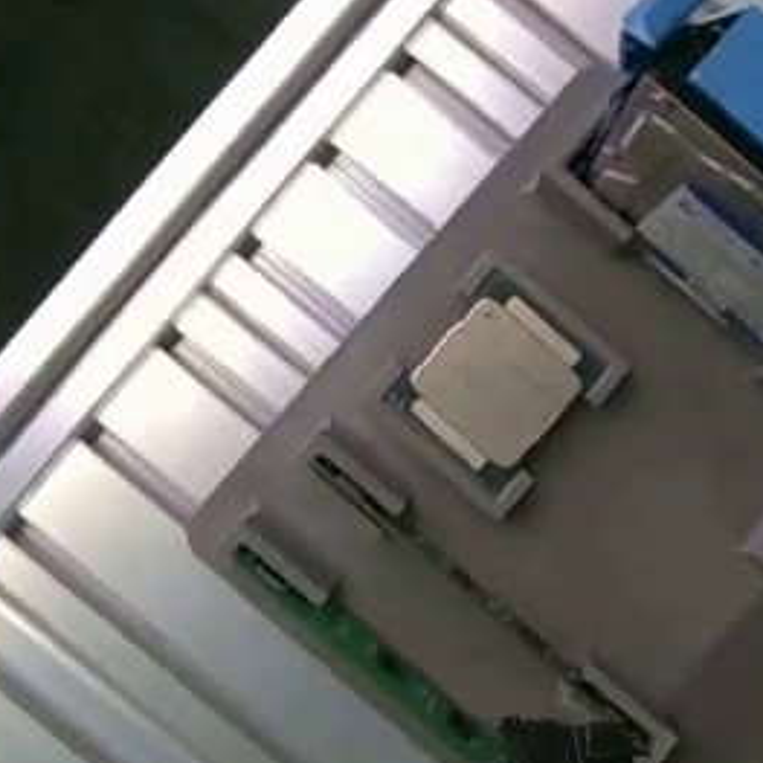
The processor chip: how wide? Tell me briefly.
The real width of the processor chip is roughly 4.4cm.

Need the farther of the processor chip and the hard drive from the camera. Use a full sentence.
Of the processor chip and the hard drive, the one farther from the camera is the processor chip.

What's the depth of the holder in this frame? Use a full sentence.
From where the picture was taken, the holder is about 37.2cm away.

What's the distance from my viewpoint to the ram? Use a full sentence.
The estimated depth of the ram from the camera is 35.6cm.

